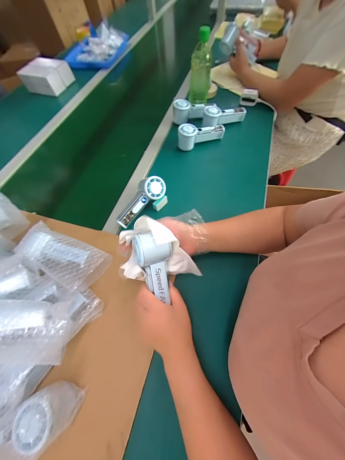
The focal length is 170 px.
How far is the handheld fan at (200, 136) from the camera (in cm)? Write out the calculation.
Edge pixels: (177, 134), (224, 134)
True size ~ 15.0 cm
Size in the image = 224 - 177 = 47 px
Distance = focal length * true size / size in the image = 170 * 15.0 / 47 = 54.3 cm
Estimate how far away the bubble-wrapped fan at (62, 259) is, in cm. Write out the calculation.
Edge pixels: (22, 238), (99, 277)
True size ~ 19.2 cm
Size in the image = sqrt((99 - 22)**2 + (277 - 238)**2) = 86 px
Distance = focal length * true size / size in the image = 170 * 19.2 / 86 = 38.0 cm
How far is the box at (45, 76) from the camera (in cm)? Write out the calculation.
Edge pixels: (18, 76), (75, 76)
True size ~ 25.5 cm
Size in the image = 75 - 18 = 57 px
Distance = focal length * true size / size in the image = 170 * 25.5 / 57 = 76.1 cm
